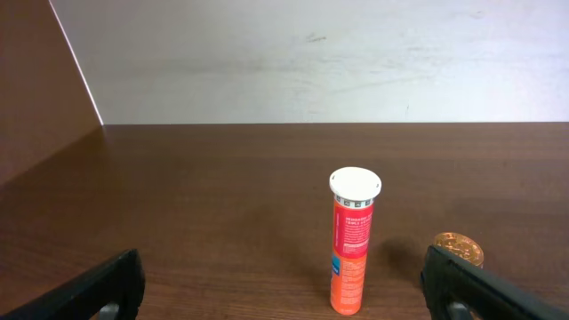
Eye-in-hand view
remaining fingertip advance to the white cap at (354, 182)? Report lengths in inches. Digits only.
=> 3.6
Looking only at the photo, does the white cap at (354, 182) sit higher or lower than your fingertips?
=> higher
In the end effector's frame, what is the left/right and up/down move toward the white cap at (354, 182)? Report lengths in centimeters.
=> 4.5 right, then 2.3 down
